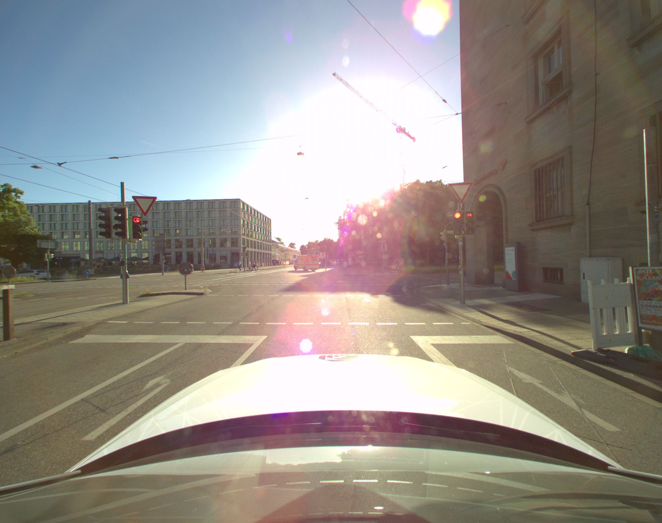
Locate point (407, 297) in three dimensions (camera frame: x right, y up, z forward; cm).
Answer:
(308, -160, 1058)

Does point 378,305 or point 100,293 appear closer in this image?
point 378,305

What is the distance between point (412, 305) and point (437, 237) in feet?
121

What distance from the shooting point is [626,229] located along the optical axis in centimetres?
640

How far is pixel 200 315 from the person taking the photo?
727cm

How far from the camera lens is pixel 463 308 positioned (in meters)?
7.76

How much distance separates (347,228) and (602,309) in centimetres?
4587

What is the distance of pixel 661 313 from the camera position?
342 centimetres

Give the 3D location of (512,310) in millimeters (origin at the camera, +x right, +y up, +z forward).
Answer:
(4970, -1403, 6976)

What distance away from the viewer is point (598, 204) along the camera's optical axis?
7064 mm

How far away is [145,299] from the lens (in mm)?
9973

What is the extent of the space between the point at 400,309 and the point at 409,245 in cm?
3682

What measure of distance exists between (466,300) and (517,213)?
4.57 m

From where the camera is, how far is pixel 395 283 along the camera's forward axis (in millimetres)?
17048

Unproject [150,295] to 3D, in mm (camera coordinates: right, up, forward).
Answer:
(-8620, -1643, 11559)

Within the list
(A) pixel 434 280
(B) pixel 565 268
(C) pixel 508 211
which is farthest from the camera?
(A) pixel 434 280

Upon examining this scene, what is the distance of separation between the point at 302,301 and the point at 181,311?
3.99 m

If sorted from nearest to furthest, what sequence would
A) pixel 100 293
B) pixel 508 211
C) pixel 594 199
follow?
pixel 594 199 → pixel 508 211 → pixel 100 293

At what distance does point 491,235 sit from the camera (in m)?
13.7

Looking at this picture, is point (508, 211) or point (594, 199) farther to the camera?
point (508, 211)

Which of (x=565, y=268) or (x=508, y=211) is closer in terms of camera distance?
(x=565, y=268)

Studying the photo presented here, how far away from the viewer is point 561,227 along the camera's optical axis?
822 centimetres

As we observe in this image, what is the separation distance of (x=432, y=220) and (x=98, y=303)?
4231 cm
